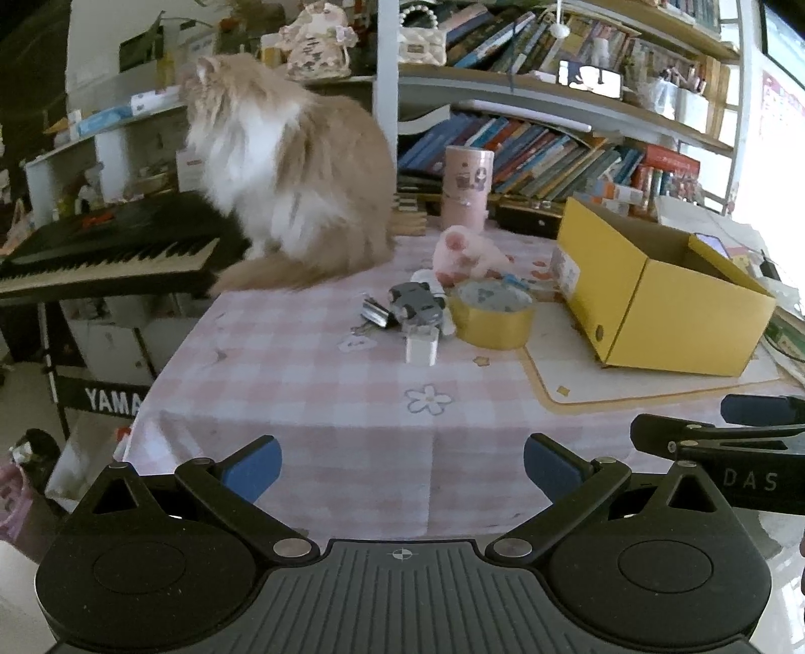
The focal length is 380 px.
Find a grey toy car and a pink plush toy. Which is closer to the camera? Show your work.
Grey toy car: pixel (415, 305), depth ≈ 36.2 cm
Pink plush toy: pixel (462, 253), depth ≈ 44.1 cm
Comparison: 36.2 < 44.1
Closer: grey toy car
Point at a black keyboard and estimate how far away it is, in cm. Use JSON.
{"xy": [163, 244], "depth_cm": 58.9}
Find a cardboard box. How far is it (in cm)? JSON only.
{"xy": [652, 296], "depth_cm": 29.1}
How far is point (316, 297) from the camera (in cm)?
45.4
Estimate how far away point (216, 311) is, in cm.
42.4
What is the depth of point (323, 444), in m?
0.299
